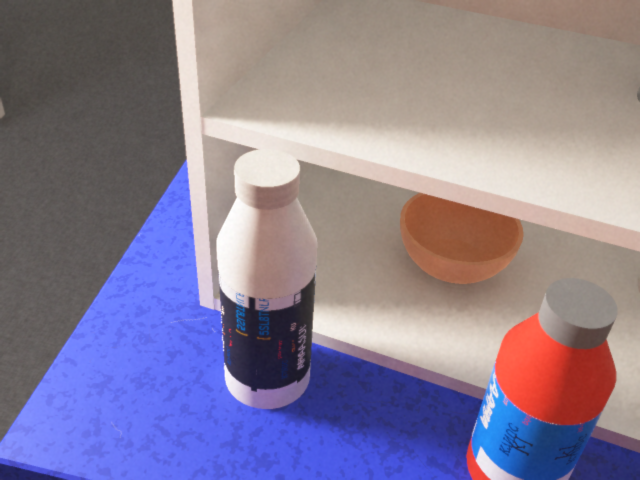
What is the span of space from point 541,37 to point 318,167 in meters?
0.196

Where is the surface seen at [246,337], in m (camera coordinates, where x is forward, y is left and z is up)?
(0.373, 0.038, -0.051)

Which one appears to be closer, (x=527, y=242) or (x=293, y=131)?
(x=293, y=131)

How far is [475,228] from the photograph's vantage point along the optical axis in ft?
1.661

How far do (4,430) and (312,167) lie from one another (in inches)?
38.11

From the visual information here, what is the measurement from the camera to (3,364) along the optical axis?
137.6cm

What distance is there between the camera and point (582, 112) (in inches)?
15.52

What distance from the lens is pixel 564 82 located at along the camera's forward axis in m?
0.420

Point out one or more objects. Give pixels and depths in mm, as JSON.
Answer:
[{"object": "bowl", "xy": [458, 239], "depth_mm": 509}]

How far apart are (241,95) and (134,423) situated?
0.190 m

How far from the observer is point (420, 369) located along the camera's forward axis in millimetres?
426

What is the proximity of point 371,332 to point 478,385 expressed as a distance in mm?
71

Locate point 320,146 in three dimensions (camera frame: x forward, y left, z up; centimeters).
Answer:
(35.7, 0.0, 4.6)

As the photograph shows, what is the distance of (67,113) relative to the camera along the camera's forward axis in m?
2.068

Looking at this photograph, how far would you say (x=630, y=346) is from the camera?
1.460 ft

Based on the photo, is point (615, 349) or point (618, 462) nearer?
point (618, 462)

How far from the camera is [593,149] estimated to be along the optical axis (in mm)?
366

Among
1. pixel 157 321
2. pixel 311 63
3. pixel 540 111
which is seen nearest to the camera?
pixel 540 111
